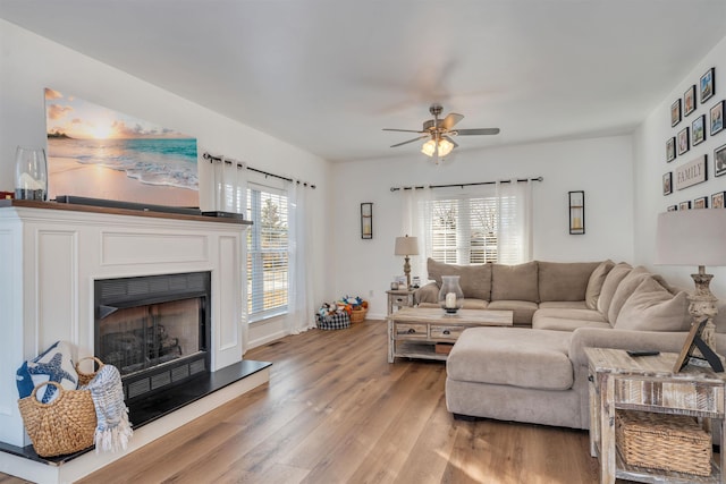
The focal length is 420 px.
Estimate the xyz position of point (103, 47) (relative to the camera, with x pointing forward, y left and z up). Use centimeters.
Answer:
(290, 181, 136)

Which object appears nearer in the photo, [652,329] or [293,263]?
[652,329]

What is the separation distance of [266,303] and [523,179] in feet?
12.7

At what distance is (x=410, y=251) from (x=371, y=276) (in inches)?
44.7

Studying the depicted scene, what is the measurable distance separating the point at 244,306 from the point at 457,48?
3244 mm

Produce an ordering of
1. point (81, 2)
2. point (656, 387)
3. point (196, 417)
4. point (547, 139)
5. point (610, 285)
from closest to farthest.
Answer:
point (656, 387), point (81, 2), point (196, 417), point (610, 285), point (547, 139)

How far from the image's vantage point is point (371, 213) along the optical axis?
667 centimetres

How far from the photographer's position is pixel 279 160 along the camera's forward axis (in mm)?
5461

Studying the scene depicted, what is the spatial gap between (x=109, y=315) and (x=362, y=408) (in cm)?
180

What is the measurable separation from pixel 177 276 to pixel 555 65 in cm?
332

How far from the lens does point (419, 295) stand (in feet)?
17.0

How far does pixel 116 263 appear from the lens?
8.56 feet

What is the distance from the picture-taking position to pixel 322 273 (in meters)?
6.54

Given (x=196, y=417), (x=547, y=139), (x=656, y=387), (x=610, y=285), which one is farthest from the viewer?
(x=547, y=139)

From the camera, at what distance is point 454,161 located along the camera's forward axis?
20.3 feet

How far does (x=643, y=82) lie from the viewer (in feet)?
12.0

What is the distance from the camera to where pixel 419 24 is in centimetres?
262

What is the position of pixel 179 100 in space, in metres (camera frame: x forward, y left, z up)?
(3.86, 1.70, 1.32)

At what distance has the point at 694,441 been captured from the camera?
1.88 meters

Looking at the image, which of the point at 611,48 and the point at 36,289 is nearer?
the point at 36,289

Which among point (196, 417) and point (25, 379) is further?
point (196, 417)

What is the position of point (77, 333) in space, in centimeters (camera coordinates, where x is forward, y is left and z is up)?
(239, 164, -53)

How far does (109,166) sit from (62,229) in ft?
3.06
